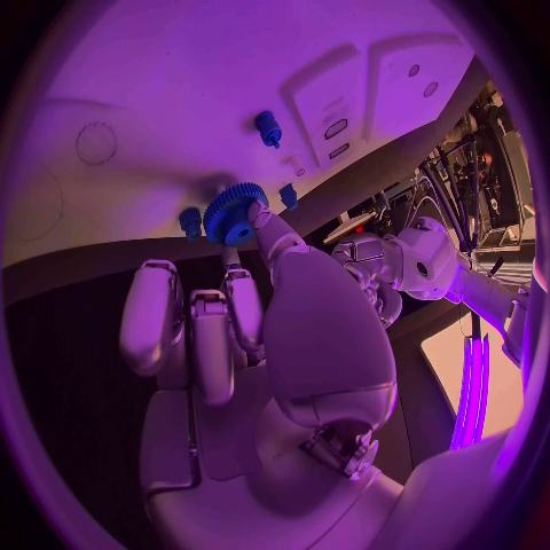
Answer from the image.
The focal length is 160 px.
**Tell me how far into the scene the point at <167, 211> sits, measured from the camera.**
12.0 centimetres

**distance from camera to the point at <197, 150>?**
8.5 centimetres

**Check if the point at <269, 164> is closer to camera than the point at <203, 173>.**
no

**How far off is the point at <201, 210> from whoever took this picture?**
14.8 centimetres

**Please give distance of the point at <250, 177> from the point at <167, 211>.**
8.4 centimetres

